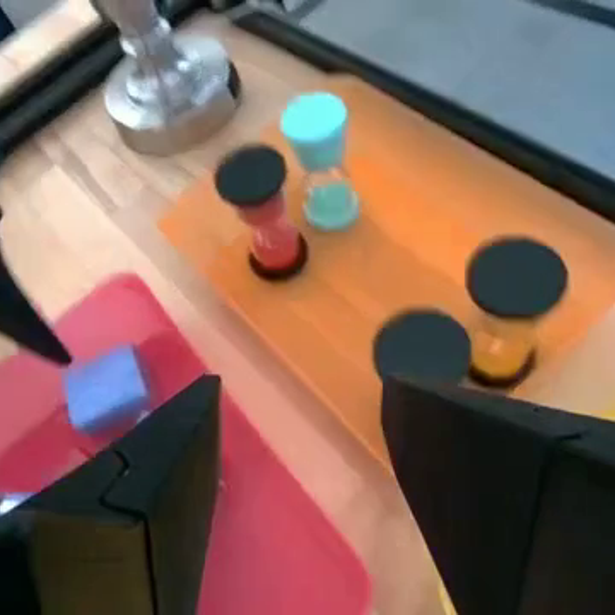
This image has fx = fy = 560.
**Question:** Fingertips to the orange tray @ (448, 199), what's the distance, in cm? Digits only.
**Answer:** 35.5

